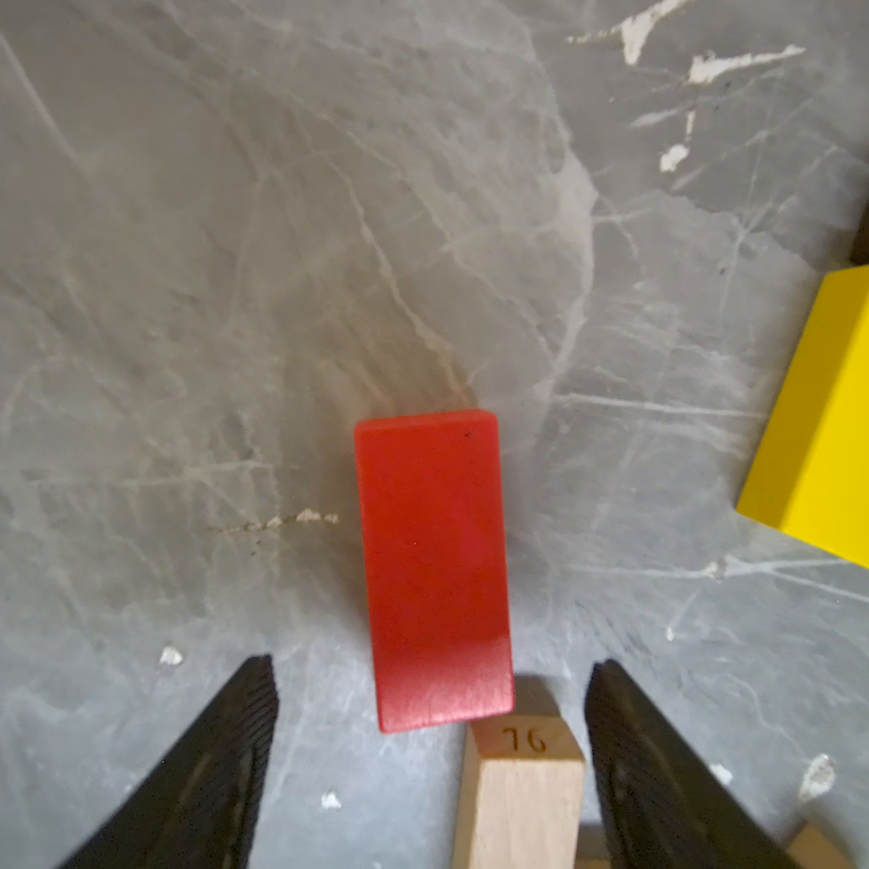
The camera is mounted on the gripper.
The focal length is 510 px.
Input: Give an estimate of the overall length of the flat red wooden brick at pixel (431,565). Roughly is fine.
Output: I'd guess 61 mm.
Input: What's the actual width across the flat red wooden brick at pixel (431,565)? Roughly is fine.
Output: Somewhere near 29 mm.
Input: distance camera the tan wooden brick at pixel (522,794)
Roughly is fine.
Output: 111 mm from the camera.
